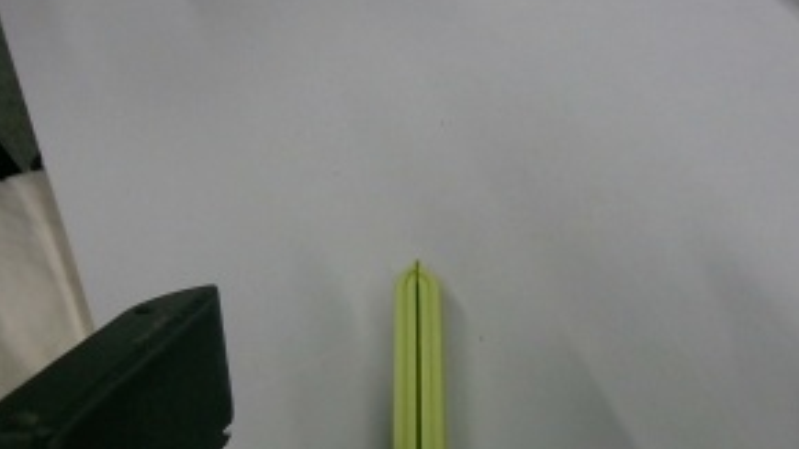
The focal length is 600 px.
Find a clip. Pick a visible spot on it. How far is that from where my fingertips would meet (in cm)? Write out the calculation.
Where the fingertips would meet: at (514, 304), depth ≈ 11.2 cm
Clip: at (417, 406), depth ≈ 12.4 cm
Forward = object depth - fingertip depth = 12.4 - 11.2 = 1.2 cm
Right of the fingertips ≈ -1.9 cm
Down from the fingertips ≈ 2.2 cm
Straight-line distance = √(forward² + right² + down²) = √(1.2² + (-1.9)² + 2.2²) = 3.1 cm
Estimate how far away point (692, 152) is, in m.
0.161
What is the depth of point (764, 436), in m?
0.131
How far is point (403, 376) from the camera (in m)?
0.125
